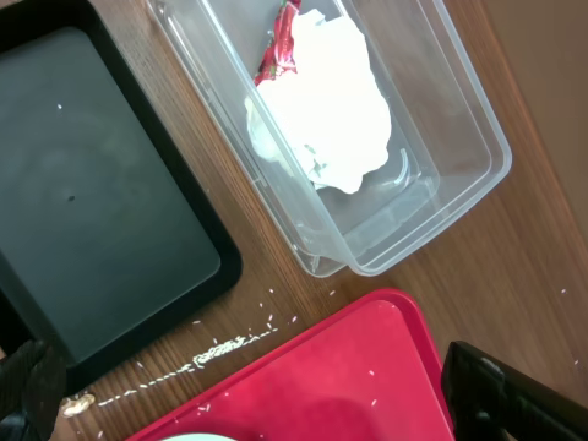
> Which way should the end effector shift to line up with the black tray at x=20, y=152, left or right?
Left, that's it.
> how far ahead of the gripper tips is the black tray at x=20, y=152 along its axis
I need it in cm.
Approximately 24.2 cm.
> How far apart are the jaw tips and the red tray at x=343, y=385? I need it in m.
It measures 0.349 m.
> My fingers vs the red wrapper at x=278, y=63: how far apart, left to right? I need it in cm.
For the red wrapper at x=278, y=63: 2.4 cm right.
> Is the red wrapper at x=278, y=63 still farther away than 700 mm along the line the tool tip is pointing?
No
